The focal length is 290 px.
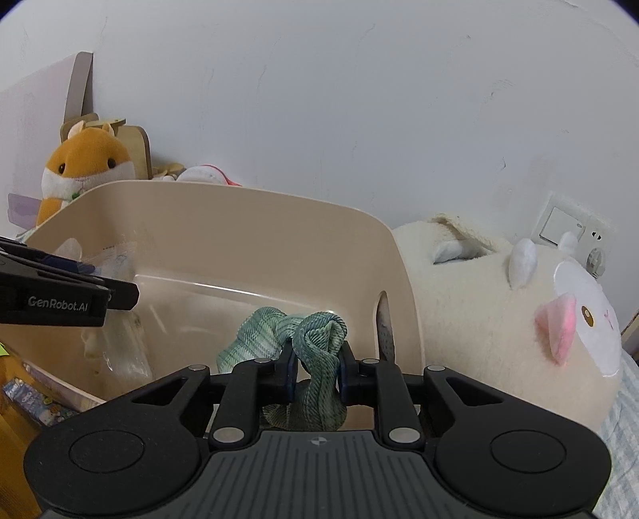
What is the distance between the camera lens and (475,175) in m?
0.335

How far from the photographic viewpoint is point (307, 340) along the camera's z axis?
0.123 metres

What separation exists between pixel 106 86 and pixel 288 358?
0.576 m

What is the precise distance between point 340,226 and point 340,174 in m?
0.157

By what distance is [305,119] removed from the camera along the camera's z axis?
0.348 meters

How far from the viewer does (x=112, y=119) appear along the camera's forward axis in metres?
0.345

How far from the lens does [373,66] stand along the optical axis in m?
0.287

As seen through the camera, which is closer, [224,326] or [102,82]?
[224,326]

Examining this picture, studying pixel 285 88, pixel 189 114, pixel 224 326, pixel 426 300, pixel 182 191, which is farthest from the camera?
pixel 189 114

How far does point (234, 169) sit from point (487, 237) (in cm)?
35.0

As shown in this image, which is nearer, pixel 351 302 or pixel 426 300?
pixel 426 300

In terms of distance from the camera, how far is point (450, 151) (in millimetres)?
328

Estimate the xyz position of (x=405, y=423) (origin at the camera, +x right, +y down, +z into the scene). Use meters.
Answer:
(0.020, 0.033, 0.061)

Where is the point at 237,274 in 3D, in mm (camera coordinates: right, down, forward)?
(-83, -5, 303)

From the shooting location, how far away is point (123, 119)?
342mm

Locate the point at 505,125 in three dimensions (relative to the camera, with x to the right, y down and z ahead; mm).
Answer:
(235, -192, 285)

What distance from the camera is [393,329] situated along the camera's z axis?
188 millimetres

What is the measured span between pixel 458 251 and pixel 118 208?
378 mm

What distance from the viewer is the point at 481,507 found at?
3.3cm

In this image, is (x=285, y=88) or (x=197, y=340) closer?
(x=197, y=340)

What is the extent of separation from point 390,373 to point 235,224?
22.4 cm

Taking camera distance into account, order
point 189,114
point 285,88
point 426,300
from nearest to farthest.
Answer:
point 426,300 < point 285,88 < point 189,114
